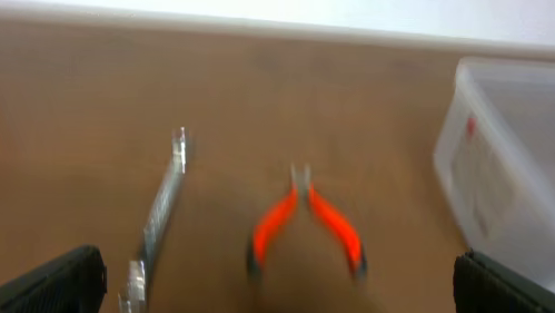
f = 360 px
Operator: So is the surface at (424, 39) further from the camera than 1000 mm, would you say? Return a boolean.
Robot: False
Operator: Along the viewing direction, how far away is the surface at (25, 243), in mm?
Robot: Around 258 mm.
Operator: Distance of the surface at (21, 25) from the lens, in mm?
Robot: The surface at (21, 25) sits about 515 mm away.
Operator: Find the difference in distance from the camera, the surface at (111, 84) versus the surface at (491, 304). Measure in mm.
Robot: Around 339 mm deeper.
